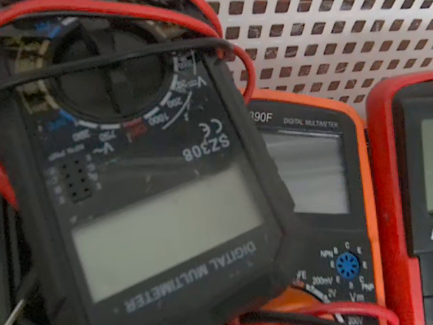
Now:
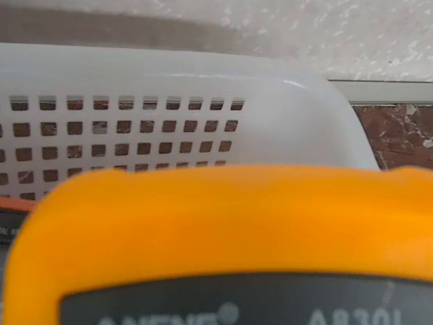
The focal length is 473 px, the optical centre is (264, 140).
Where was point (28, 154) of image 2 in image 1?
[274, 53]
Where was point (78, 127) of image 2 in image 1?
[321, 27]
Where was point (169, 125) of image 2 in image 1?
[397, 24]
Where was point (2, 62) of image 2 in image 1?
out of view
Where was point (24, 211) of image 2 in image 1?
[310, 105]
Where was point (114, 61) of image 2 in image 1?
out of view
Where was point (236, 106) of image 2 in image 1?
out of view
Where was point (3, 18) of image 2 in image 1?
out of view
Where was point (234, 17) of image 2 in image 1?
out of view
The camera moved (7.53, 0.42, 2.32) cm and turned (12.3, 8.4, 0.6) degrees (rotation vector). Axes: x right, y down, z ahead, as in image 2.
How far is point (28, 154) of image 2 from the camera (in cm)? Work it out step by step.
In image 1: (274, 53)
Lens distortion: small, but non-square pixels can throw off triangulation
Depth ≈ 21.3 cm
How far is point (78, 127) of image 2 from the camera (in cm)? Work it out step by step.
In image 1: (321, 27)
Lens distortion: small, but non-square pixels can throw off triangulation
Depth ≈ 21.1 cm
